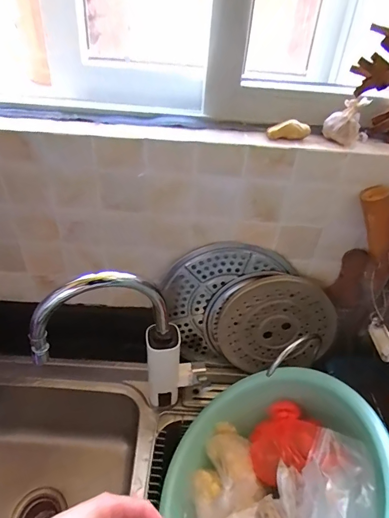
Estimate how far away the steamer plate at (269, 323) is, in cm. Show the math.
Opposite edges: (215, 326), (337, 325)
Physical span ≈ 23.5 cm
Apparent span = √((337 − 215)² + (326 − 325)²) = 122 px
Focal length ≈ 380 px
Depth = focal length × physical span ÷ apparent span = 380 × 23.5 ÷ 122 = 73.2 cm
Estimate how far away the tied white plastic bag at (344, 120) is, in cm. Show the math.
Opposite edges: (362, 97), (345, 146)
Physical span ≈ 8.0 cm
Apparent span = √((362 − 345)² + (146 − 97)²) = 52 px
Depth = focal length × physical span ÷ apparent span = 380 × 8.0 ÷ 52 = 58.5 cm
